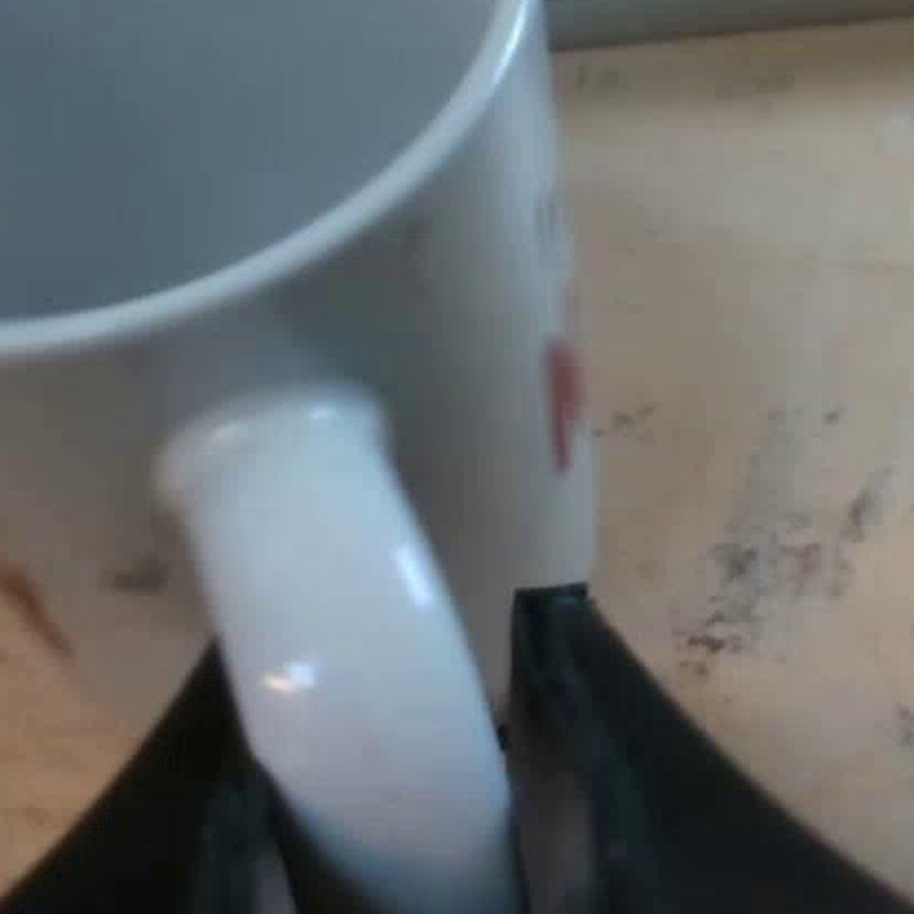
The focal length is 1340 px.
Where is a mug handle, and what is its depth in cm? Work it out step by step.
Pixel: (354, 681)
Edge pixels: (237, 704), (459, 625)
Span in the image = √((459 − 237)² + (704 − 625)²) = 236 px
Actual span ≈ 1.7 cm
Depth = focal length × actual span ÷ span in the image = 1340 × 1.7 ÷ 236 = 9.7 cm
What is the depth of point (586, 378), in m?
0.208
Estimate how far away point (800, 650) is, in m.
0.176
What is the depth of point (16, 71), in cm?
15.8
